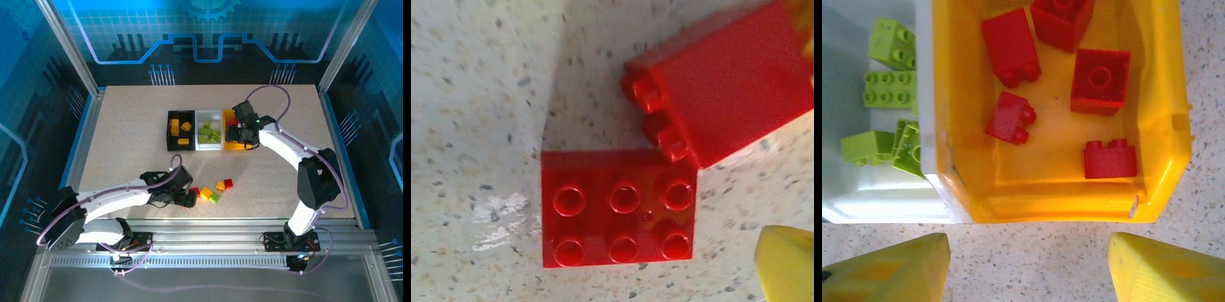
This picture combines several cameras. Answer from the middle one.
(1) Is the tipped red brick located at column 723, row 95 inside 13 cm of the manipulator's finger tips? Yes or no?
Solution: yes
